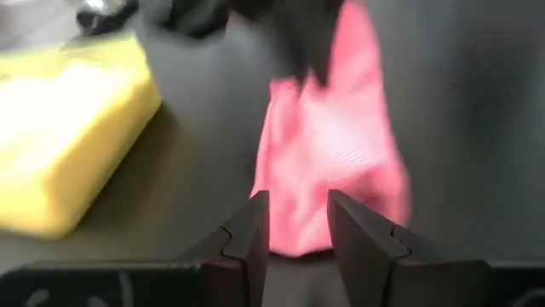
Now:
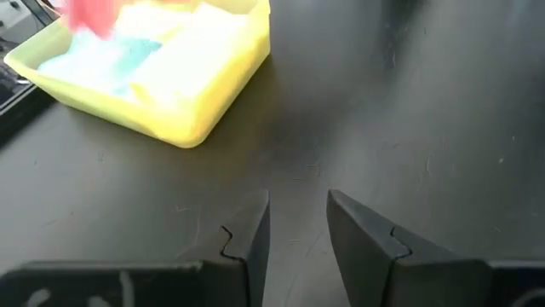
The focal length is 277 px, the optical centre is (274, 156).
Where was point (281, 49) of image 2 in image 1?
[180, 94]
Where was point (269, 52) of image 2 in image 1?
[161, 99]
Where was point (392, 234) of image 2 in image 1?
on the gripper
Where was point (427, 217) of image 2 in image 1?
hidden
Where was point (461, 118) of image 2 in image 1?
hidden
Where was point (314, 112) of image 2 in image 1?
[215, 154]
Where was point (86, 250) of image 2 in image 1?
out of view
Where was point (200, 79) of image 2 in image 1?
[56, 146]
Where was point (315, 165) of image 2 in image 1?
[217, 218]
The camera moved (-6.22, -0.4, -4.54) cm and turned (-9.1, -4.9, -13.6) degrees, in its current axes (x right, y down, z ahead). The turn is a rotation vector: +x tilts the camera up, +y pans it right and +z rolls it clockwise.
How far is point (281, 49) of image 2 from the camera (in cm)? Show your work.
In image 1: (180, 94)
Lens distortion: small
With the camera's turn undone = (180, 94) rotated by (9.1, 4.9, 13.6) degrees = (224, 29)
Disparity in x = 224 − 281 = -57 px
Pixels from centre = 224 − 274 = -50 px
Depth = (focal length × move right − pixels from centre × move ahead) ÷ disparity = (277 × (-6.22) − (-50) × (-4.54)) ÷ (-57) = (-1722.94 − 227) ÷ (-57) = -1949.94 ÷ (-57) = 34.2 cm
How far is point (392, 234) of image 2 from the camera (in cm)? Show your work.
In image 1: it moves with the camera, so can't triangulate
Estimated depth ≈ 6.9 cm
